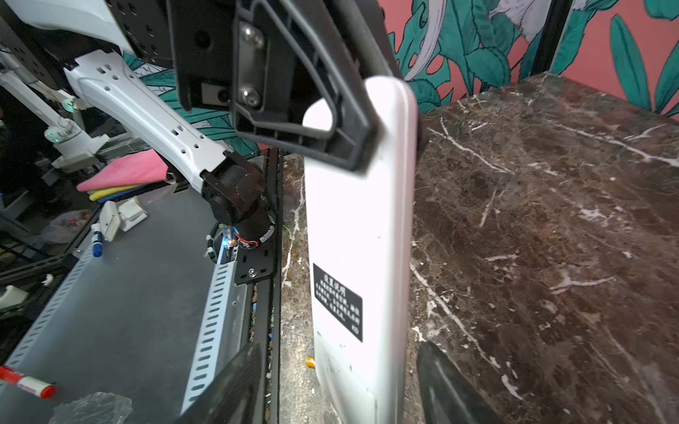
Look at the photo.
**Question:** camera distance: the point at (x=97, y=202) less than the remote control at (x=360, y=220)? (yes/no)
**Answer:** No.

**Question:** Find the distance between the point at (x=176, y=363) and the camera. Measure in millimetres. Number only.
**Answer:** 336

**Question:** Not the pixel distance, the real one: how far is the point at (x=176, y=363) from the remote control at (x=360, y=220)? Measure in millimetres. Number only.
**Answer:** 396

